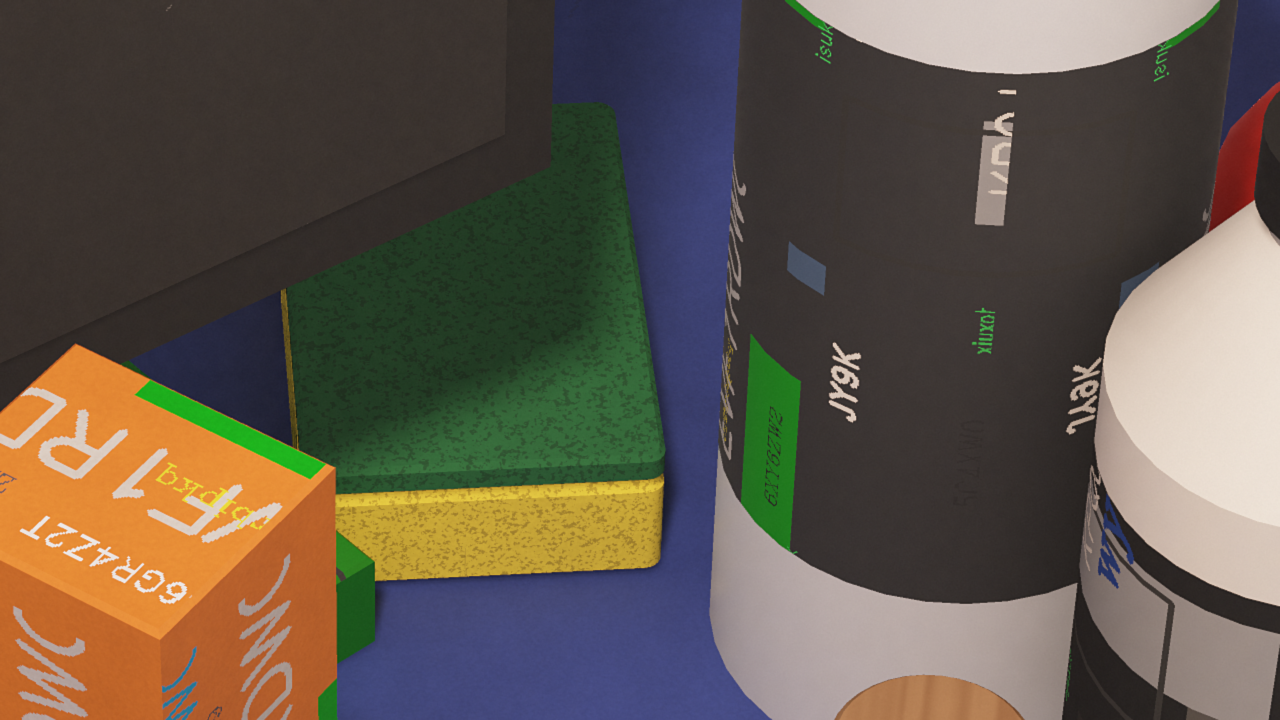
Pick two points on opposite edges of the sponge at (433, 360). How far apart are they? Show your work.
Real size ≈ 6.2 cm
Endpoints: (288, 382), (646, 328)
Size in pixels = √((646 - 288)² + (382 - 328)²) = 362 px
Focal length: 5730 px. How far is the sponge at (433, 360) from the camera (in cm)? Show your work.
Distance = focal length · real size / size in pixels = 5730 · 6.2 / 362 = 98.1 cm
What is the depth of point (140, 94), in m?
0.792
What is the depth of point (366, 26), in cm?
81.3
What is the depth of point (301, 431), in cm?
96.2
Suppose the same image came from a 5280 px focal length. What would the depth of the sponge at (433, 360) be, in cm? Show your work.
Distance = focal length · real size / size in pixels = 5280 · 6.2 / 362 = 90.4 cm
